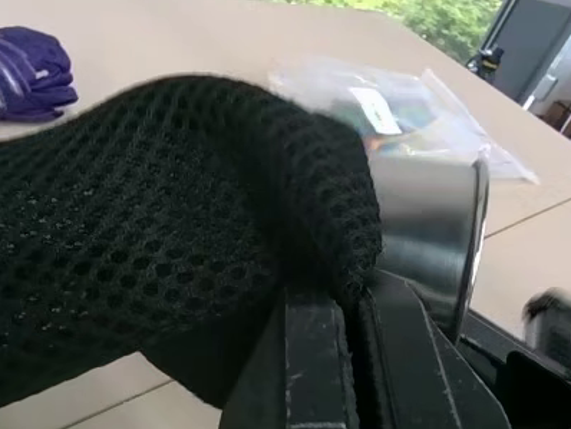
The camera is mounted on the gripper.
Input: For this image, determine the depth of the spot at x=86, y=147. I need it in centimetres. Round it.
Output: It's 10cm away.
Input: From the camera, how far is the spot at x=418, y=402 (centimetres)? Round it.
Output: 6cm, roughly.
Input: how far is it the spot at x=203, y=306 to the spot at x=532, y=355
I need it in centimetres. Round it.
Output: Around 10cm, point to point.
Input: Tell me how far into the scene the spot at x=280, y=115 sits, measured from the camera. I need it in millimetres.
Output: Somewhere near 99mm.
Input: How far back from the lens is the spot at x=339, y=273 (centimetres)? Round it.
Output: That's 8cm.
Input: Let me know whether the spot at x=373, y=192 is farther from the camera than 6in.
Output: no
